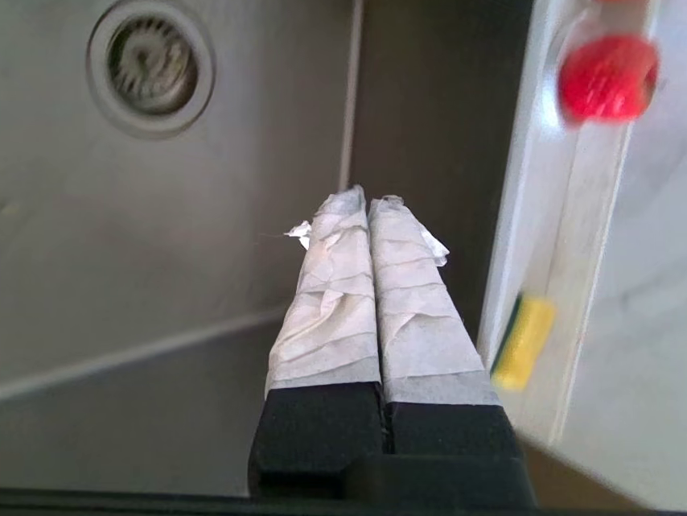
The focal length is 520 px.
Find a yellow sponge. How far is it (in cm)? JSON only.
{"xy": [523, 343], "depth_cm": 54.6}
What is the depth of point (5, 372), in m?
0.441
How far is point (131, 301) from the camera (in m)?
0.505
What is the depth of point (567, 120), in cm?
47.8
